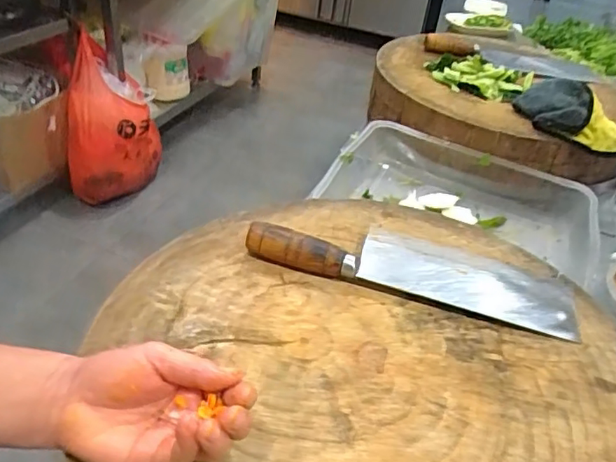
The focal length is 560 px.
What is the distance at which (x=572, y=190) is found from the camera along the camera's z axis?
0.80m

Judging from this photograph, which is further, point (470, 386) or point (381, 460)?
point (470, 386)

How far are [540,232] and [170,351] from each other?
605 mm

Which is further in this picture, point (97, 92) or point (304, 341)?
point (97, 92)

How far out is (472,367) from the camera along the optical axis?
45.4cm

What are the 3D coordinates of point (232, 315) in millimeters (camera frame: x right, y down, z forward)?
(-63, 70, 469)

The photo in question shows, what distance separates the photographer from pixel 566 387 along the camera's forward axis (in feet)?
1.45

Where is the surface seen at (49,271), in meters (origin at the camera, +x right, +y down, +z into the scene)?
(-0.806, 0.126, 1.775)

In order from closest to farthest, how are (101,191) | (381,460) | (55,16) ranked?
(381,460) → (55,16) → (101,191)

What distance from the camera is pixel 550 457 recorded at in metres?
0.39

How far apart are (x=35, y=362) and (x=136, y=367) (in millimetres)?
68

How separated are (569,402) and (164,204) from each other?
186.3 cm

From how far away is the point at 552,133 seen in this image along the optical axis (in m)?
0.79

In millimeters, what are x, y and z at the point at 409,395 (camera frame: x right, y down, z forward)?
(77, 124, 423)

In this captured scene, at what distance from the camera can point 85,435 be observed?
335 millimetres

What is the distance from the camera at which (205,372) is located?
1.135ft

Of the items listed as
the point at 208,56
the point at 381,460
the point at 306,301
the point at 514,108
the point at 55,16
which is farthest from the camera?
the point at 208,56

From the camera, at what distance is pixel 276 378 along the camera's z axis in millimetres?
424

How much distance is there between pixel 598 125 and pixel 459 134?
0.19 metres

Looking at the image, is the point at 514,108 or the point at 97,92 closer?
the point at 514,108

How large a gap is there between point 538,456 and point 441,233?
0.26 metres

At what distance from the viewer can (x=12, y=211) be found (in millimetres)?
1755

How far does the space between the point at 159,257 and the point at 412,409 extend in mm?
260
